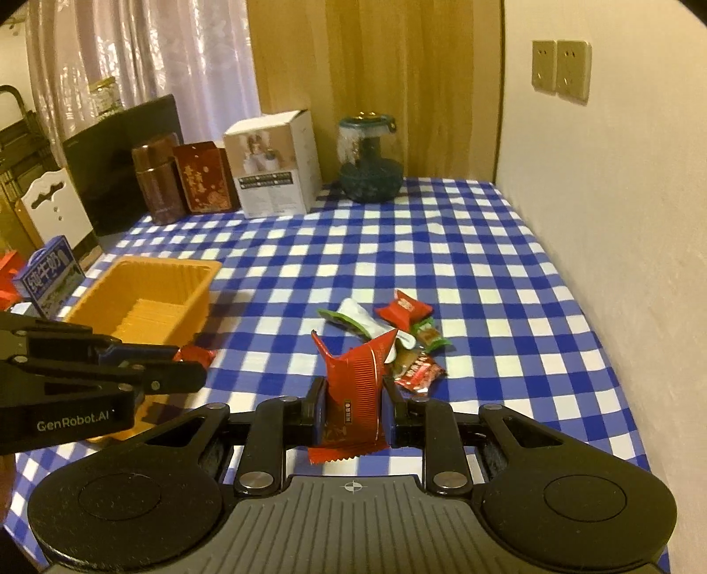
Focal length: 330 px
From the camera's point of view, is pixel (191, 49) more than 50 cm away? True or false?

true

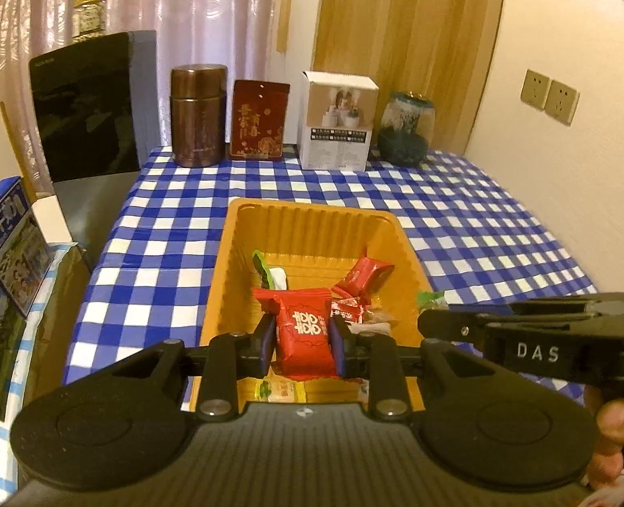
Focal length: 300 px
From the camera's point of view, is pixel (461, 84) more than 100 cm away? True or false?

false

